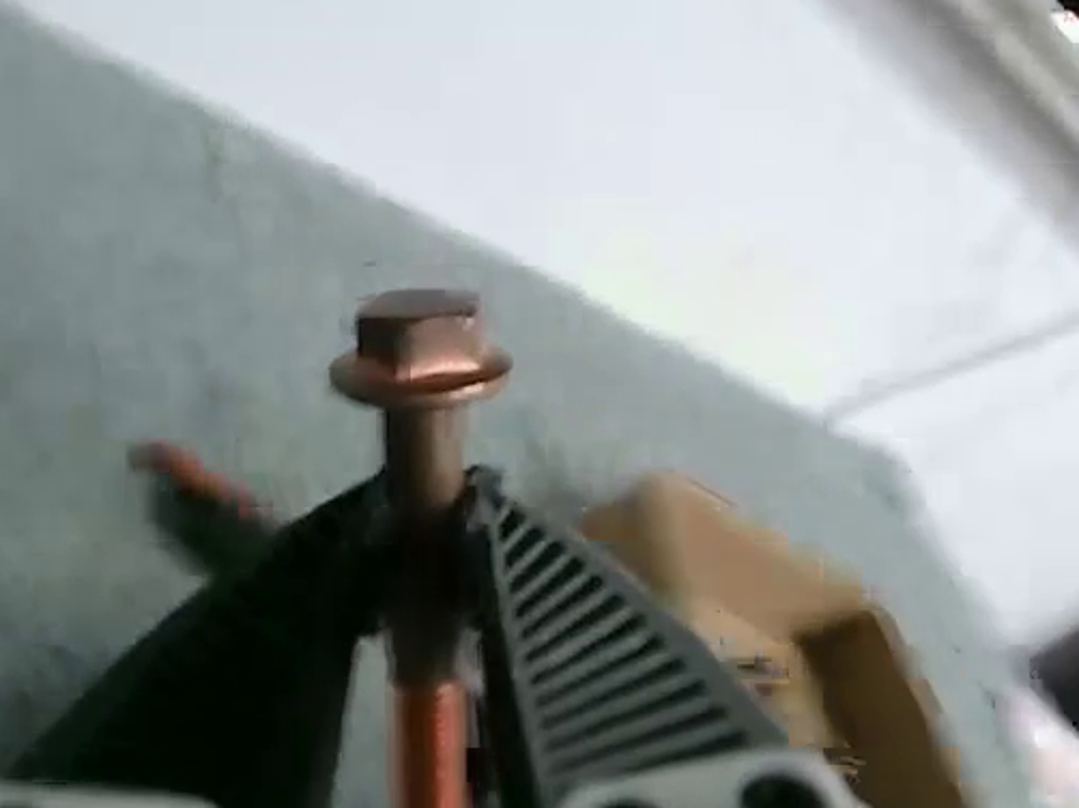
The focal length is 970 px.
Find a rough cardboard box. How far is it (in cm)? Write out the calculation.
Pixel: (682, 540)
Opposite edges: (645, 484), (962, 790)
Size in the image = √((962 − 645)² + (790 − 484)²) = 441 px
Real size ≈ 17.4 cm
Depth = focal length × real size / size in the image = 970 × 17.4 / 441 = 38.3 cm
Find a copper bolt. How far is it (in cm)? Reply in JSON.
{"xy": [424, 359], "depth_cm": 11.8}
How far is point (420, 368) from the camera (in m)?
0.118
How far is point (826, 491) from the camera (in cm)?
70.5
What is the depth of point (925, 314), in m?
0.665
